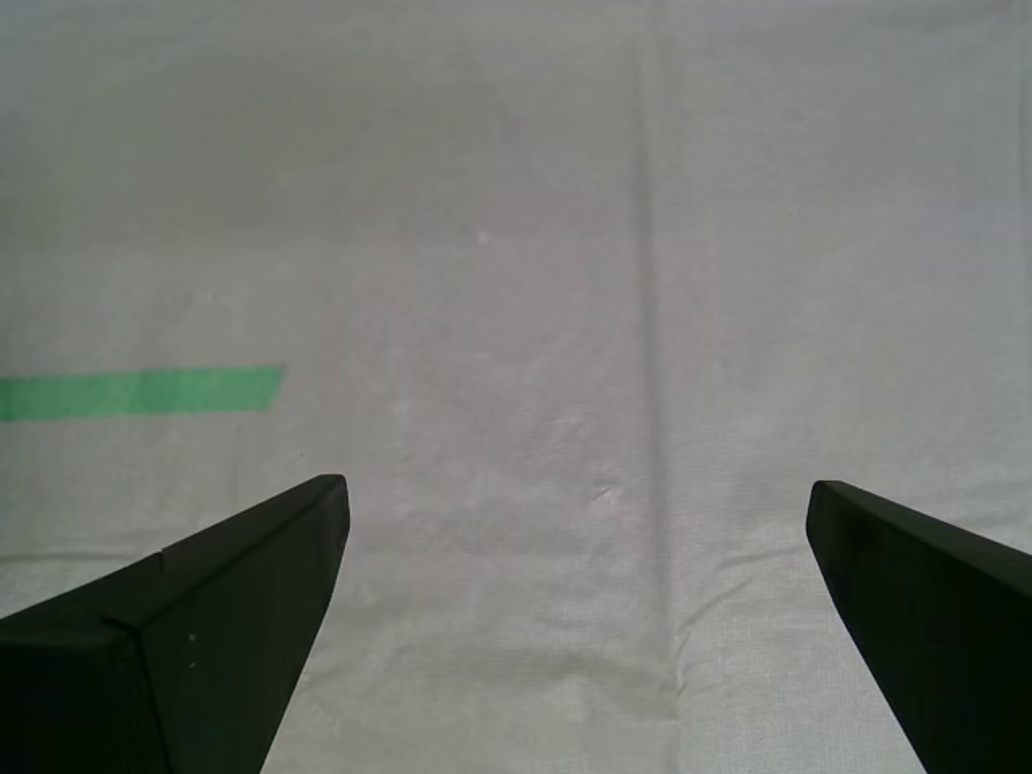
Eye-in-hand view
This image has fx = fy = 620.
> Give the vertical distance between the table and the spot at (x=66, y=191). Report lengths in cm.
0.0 centimeters
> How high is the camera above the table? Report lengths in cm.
27.1 centimeters
